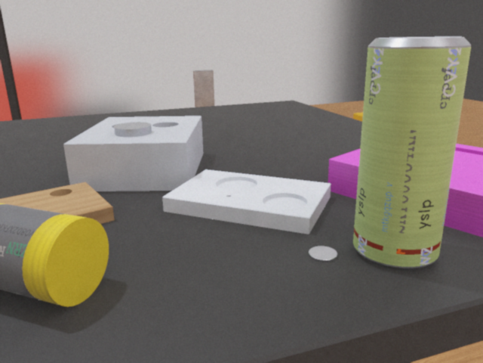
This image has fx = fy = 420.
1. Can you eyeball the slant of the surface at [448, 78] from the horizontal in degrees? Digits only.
90
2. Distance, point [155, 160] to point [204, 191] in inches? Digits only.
2.5
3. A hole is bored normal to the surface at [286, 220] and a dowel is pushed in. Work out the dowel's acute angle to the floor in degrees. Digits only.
0
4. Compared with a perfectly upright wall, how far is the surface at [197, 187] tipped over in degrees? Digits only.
90
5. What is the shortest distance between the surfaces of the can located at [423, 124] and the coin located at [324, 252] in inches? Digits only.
0.5
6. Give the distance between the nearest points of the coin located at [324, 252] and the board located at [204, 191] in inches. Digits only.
0.9
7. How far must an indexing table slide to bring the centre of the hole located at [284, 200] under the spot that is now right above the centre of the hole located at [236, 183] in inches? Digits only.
2.3
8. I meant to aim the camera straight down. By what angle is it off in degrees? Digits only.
71
